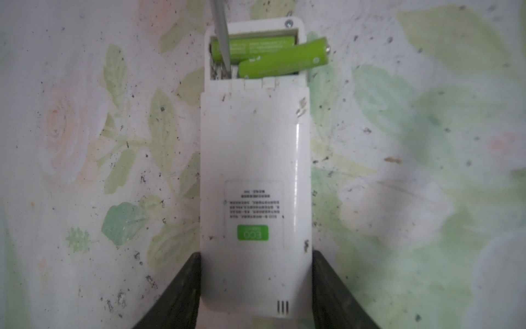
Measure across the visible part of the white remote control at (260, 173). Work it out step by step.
Real span ~ 5.3 cm
Endpoints: (200, 173), (310, 173)
Span in the image = 310 - 200 = 110 px
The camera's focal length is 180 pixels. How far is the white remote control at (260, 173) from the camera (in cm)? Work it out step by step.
Distance from the camera = focal length * real span / span in the image = 180 * 5.3 / 110 = 8.7 cm
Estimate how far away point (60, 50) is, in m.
0.18
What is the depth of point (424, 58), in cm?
8.4
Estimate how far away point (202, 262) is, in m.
0.09
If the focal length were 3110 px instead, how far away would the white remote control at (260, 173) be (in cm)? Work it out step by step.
Distance from the camera = focal length * real span / span in the image = 3110 * 5.3 / 110 = 149.8 cm
